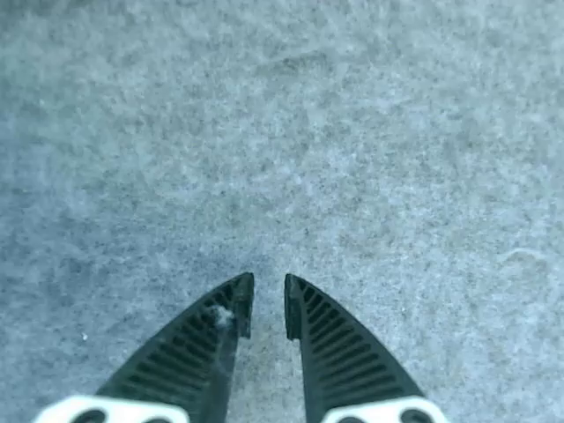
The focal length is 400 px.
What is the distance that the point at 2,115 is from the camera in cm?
14.6

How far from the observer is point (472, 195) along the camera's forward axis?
0.578 feet

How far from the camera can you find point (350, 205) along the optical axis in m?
0.165

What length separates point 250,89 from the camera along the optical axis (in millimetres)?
166

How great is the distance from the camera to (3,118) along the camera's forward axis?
146 millimetres

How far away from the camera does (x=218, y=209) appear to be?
152 millimetres

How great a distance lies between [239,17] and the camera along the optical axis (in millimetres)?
169

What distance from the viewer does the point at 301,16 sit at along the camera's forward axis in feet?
0.569

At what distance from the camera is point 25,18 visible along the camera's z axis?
152mm
